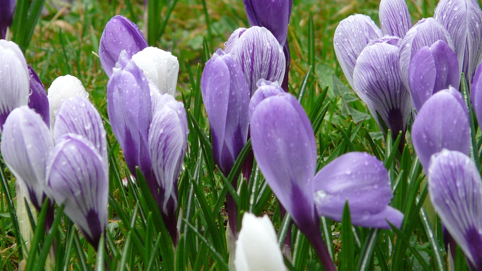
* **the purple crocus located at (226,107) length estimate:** 45 mm
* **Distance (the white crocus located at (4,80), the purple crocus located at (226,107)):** 82 mm
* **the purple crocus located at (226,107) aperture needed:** 15 mm
